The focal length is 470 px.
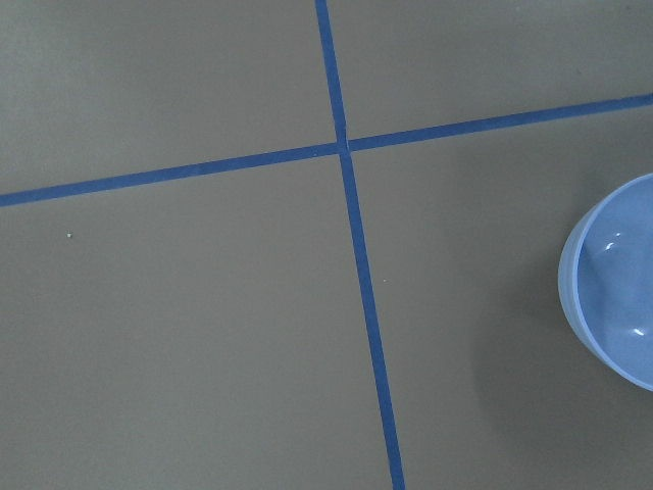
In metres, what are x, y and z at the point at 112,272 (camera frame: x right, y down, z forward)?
(-0.175, 0.020, 0.388)

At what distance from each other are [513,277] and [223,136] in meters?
0.265

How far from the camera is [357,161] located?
39.2 centimetres

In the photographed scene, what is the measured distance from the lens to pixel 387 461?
379 mm

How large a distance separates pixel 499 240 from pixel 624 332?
12.3cm

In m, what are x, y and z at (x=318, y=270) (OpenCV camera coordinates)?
(-0.006, 0.019, 0.387)

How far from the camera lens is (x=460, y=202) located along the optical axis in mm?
390

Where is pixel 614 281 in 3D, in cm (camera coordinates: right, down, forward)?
(23.3, 2.8, 38.1)

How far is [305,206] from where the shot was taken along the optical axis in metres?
0.390

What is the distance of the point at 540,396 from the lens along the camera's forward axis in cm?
38.2

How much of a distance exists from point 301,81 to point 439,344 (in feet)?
0.804

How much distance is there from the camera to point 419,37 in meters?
0.398

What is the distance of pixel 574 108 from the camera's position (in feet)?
1.295

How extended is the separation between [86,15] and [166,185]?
6.39 inches

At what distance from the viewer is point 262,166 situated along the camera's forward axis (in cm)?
39.2

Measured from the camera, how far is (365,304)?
15.19 inches

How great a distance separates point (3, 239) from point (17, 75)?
0.139 metres

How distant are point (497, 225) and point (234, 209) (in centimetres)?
21.7
